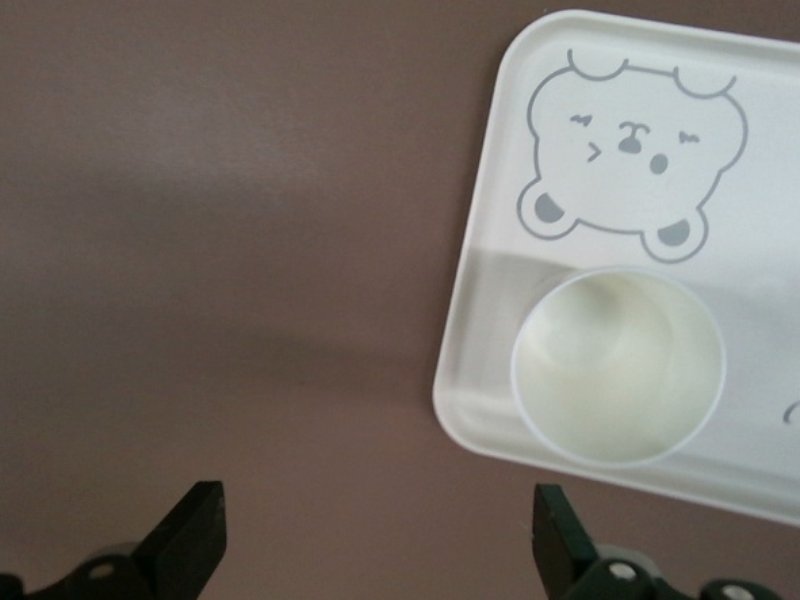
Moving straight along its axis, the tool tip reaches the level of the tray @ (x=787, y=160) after 9 centimetres.
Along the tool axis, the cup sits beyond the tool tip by 11 centimetres.
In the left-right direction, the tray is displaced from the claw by 19 centimetres right.
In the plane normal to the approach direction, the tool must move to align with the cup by 12 centimetres right and 2 centimetres up.
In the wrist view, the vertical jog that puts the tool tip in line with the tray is 13 centimetres up.
